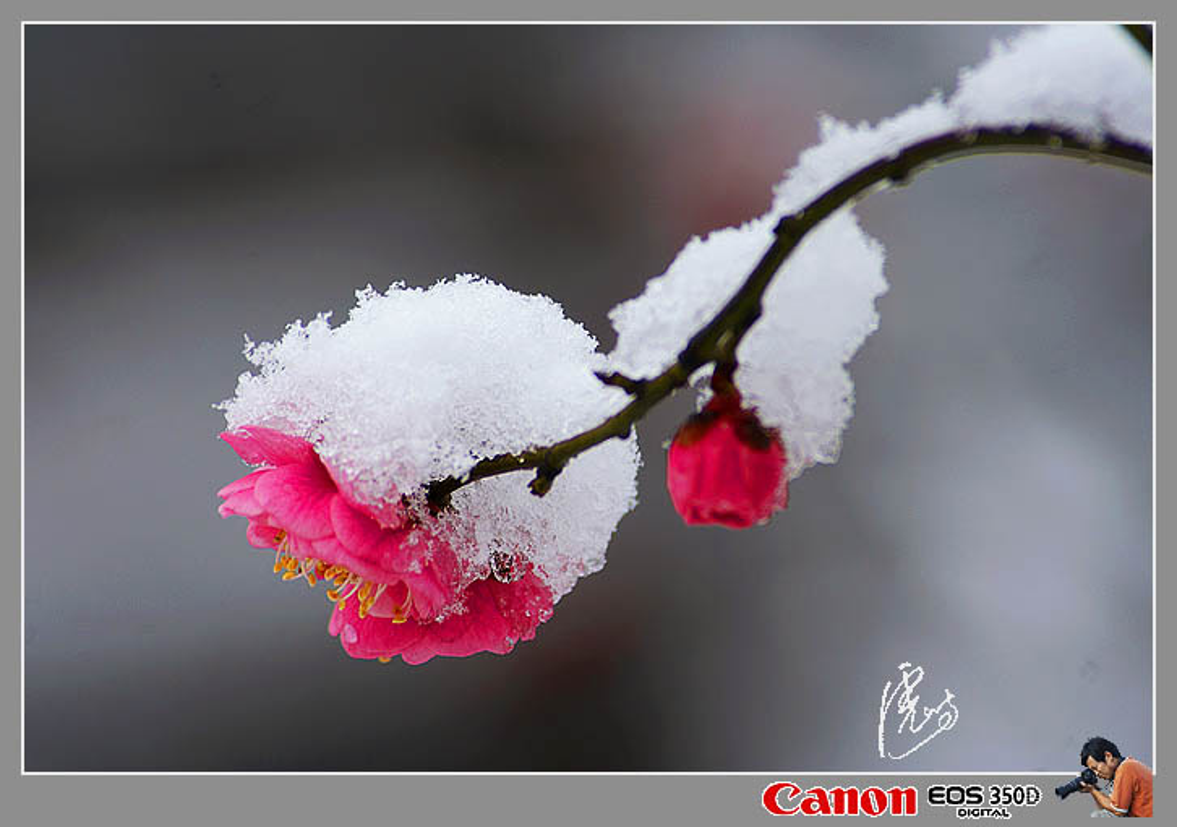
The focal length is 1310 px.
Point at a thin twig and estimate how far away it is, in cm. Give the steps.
Location: (762, 276)
Endpoints: (436, 505), (1117, 140)
Apparent size = √((1117 − 436)² + (505 − 140)²) = 773 px
Real size ≈ 5.4 cm
Distance = focal length × real size ÷ apparent size = 1310 × 5.4 ÷ 773 = 9.2 cm
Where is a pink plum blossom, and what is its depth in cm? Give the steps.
Location: (373, 560)
Endpoints: (221, 437), (513, 644)
Apparent size = √((513 − 221)² + (644 − 437)²) = 358 px
Real size ≈ 2.8 cm
Distance = focal length × real size ÷ apparent size = 1310 × 2.8 ÷ 358 = 10.2 cm
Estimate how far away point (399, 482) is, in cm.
10.0
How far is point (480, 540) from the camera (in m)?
0.105
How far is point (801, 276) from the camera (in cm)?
10.1
